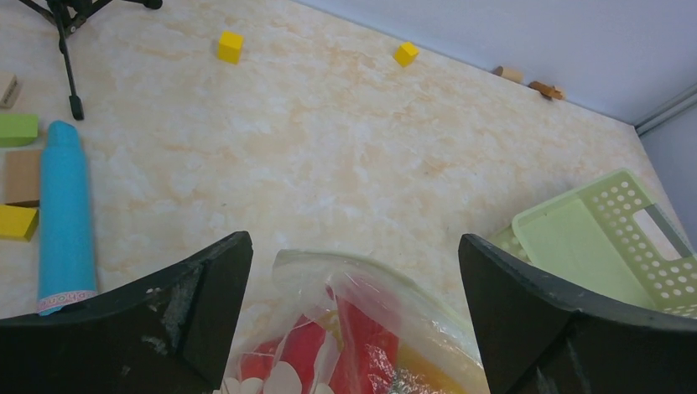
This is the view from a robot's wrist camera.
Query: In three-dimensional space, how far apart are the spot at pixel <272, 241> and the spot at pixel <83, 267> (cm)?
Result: That's roughly 15.5 centimeters.
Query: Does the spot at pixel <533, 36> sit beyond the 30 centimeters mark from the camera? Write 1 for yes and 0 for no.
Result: 1
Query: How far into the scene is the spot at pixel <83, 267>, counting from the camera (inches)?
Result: Looks like 10.8 inches.
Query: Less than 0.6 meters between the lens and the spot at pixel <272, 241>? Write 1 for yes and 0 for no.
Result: 1
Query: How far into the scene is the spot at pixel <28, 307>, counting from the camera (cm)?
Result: Its depth is about 27.4 centimeters.
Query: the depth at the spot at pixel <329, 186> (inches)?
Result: Approximately 16.7 inches.
